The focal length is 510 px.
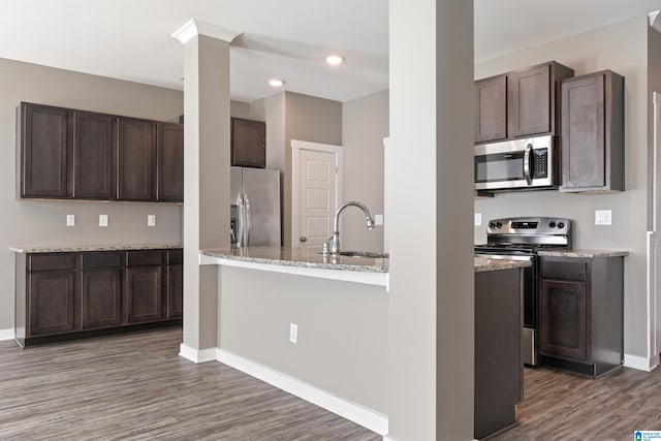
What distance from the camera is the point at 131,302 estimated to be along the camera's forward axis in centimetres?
494

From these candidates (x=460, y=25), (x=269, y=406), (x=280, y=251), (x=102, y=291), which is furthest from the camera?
(x=102, y=291)

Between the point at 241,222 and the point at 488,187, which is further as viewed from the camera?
the point at 241,222

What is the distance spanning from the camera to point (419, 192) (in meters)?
2.22

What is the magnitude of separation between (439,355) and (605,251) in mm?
2331

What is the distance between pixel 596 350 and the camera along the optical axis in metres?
3.58

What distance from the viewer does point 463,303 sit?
7.47ft

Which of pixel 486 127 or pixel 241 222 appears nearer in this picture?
pixel 486 127

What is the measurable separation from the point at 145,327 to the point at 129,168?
5.27 ft

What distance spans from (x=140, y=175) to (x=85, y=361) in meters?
2.02

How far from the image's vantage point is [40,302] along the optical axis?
445cm

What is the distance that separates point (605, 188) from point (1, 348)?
5079 mm

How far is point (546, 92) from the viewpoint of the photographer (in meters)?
3.96

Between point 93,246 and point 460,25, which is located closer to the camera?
point 460,25

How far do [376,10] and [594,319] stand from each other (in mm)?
2715

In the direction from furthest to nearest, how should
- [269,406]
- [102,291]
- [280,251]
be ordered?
[102,291], [280,251], [269,406]

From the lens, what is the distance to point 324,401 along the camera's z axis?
2.94 m

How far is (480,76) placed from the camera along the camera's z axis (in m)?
4.89

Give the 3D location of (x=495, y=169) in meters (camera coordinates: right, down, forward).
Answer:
(1.40, -0.43, 4.33)

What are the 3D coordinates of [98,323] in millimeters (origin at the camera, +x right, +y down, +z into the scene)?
(-2169, 966, 4758)

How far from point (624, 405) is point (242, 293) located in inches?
101

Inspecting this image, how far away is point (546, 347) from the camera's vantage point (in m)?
3.78

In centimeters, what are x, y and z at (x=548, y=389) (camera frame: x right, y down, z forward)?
(142, 110, 330)
